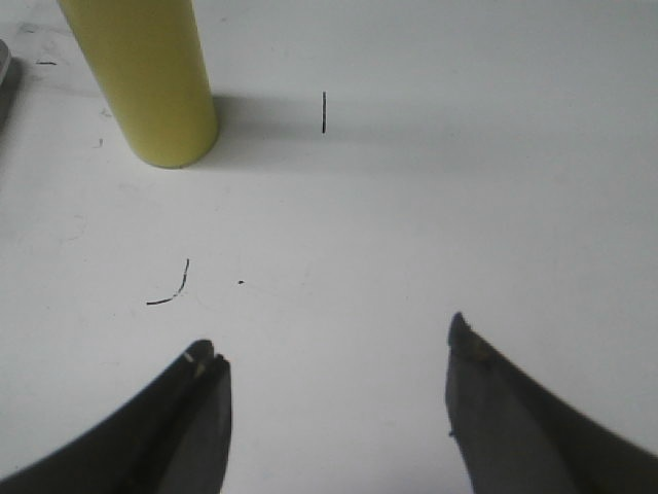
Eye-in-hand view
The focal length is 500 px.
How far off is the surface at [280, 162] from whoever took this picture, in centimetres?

35.5

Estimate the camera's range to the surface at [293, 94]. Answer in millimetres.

382

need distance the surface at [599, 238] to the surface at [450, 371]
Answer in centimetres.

27.9

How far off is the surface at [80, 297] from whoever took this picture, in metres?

0.304

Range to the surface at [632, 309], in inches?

12.6

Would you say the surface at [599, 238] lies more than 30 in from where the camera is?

No

